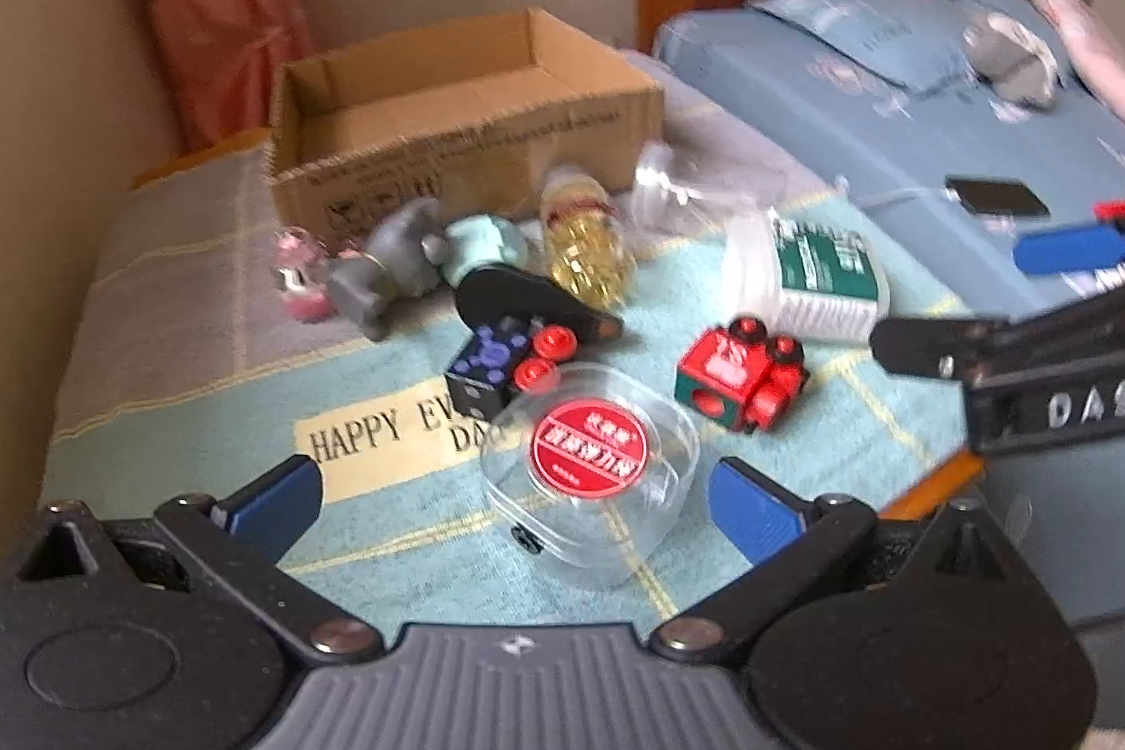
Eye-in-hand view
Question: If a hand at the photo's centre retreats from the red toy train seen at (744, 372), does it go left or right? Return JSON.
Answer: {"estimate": "left"}

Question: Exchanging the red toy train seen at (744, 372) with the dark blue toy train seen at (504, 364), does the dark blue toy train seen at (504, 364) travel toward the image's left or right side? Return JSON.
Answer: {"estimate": "right"}

